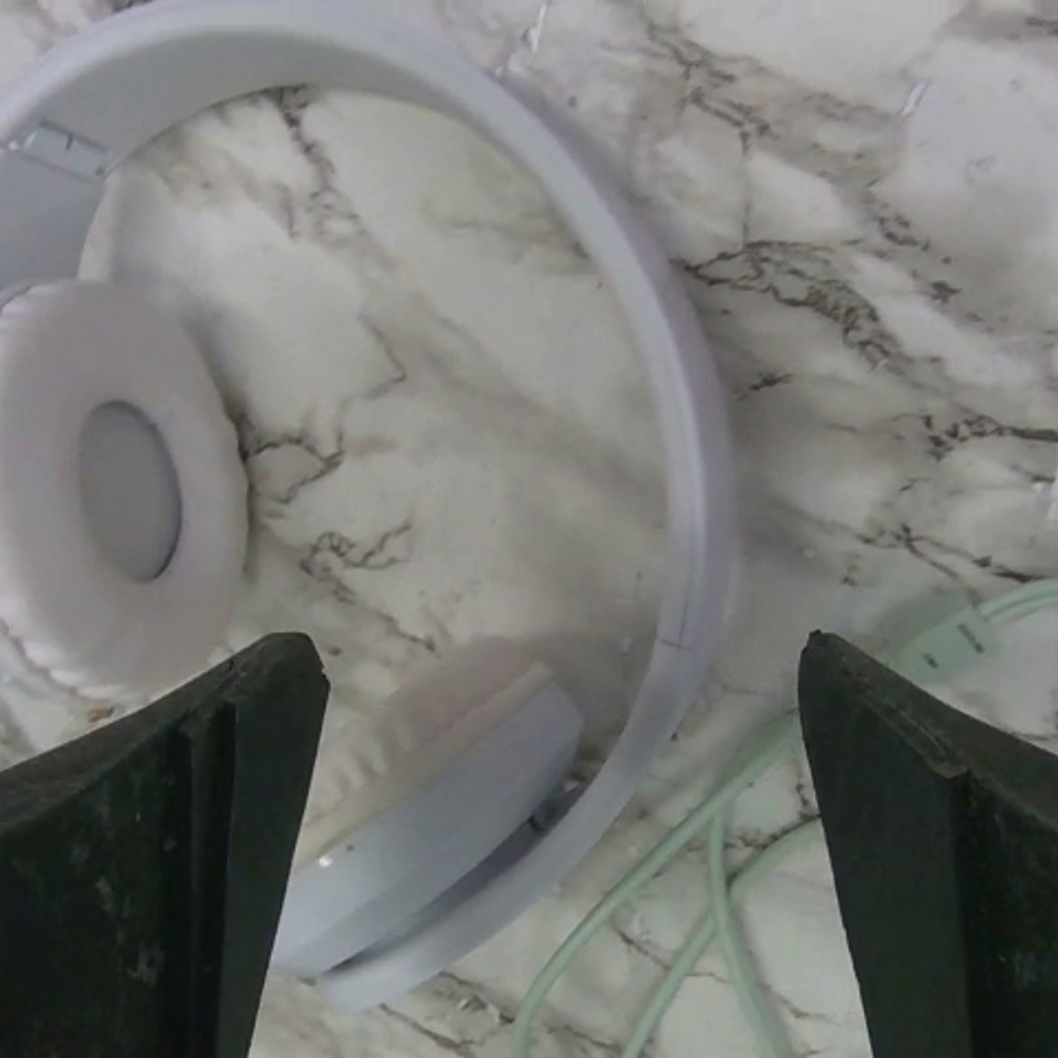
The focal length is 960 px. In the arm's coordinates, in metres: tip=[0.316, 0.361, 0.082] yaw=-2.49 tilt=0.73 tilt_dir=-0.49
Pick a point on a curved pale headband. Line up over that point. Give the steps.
Curved pale headband: at (173, 56)
Spot straight below the gripper: (672, 558)
Error right in the image ≈ -0.099 m
Error up in the image ≈ 0.104 m
Image right, in the arm's axes = (cos(yaw), sin(yaw)) = (cos(-2.49), sin(-2.49)) = (-0.795, -0.606)
Image up, in the arm's axes = (-sin(yaw), cos(yaw)) = (0.606, -0.795)
Move = error right × image right + error up × image up = -0.099 × (-0.795, -0.606) + 0.104 × (0.606, -0.795) = (0.142, -0.023) m
New position = tip + move = (0.316, 0.361) + (0.142, -0.023) = (0.458, 0.338) m
Distance to move = √(0.142² + (-0.023)²) = 0.144 m
Lined up before moving (within 0.02 m)? 0.144 ≥ 0.02, so no
